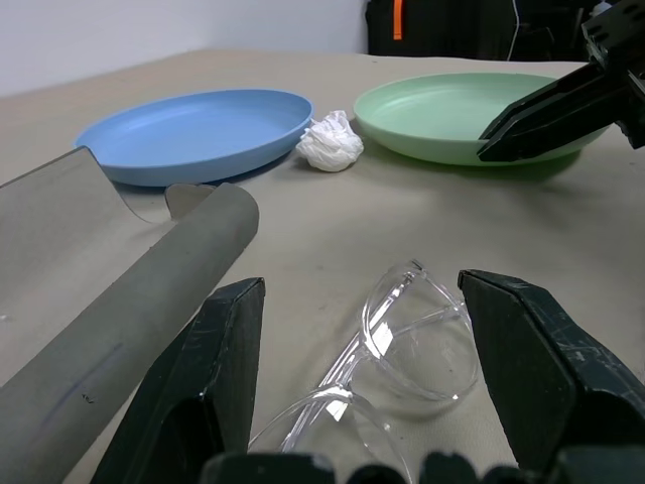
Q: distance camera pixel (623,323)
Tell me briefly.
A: The distance between the lens and pixel (623,323) is 15.0 cm.
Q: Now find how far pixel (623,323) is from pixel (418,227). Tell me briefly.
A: From pixel (418,227) to pixel (623,323) it is 9.5 cm.
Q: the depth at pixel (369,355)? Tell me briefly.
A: Seen from the camera, pixel (369,355) lies at a depth of 14.5 cm.
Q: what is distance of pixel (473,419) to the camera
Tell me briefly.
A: In camera coordinates, pixel (473,419) has a depth of 12.4 cm.
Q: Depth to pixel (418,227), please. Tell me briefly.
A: Pixel (418,227) has a depth from the camera of 20.7 cm.
